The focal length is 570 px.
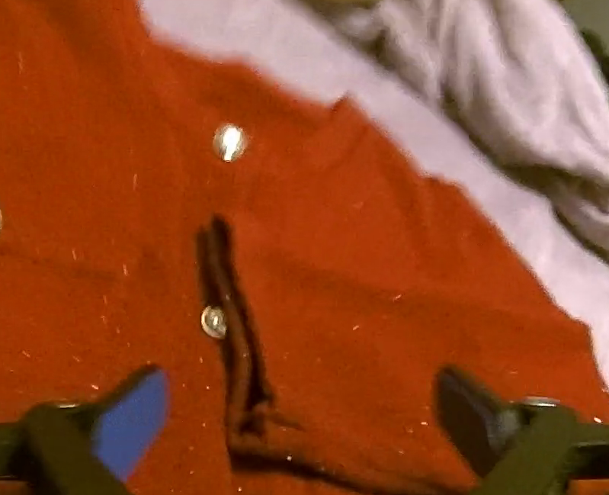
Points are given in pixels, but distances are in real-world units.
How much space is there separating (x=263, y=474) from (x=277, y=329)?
0.219ft

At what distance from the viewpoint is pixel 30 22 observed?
0.255m

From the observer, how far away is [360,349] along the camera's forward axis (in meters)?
0.282

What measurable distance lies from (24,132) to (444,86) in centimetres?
41.1

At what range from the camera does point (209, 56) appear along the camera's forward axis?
1.186 ft

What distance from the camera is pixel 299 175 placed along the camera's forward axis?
330 mm

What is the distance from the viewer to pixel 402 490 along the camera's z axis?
9.64 inches

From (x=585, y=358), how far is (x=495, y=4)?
37.9 cm

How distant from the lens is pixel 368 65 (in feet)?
1.653

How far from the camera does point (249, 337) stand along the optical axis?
239 mm

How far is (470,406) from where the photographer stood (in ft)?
0.398

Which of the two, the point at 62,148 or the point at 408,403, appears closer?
the point at 62,148

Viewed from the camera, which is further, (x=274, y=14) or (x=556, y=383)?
(x=274, y=14)

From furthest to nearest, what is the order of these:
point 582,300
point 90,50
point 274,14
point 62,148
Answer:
point 582,300
point 274,14
point 90,50
point 62,148

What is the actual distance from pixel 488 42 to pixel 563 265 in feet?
0.765

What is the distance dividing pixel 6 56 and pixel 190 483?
207 millimetres

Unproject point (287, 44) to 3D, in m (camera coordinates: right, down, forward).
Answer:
(-0.013, -0.161, 0.437)

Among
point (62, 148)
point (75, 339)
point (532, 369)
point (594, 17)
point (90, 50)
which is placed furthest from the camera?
point (594, 17)

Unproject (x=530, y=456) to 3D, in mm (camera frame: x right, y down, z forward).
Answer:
(36, 33, 82)

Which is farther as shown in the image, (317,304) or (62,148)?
(317,304)

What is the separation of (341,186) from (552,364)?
0.190 meters

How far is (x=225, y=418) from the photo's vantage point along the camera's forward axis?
8.34 inches

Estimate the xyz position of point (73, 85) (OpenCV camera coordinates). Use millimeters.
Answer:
(-113, -79, 257)
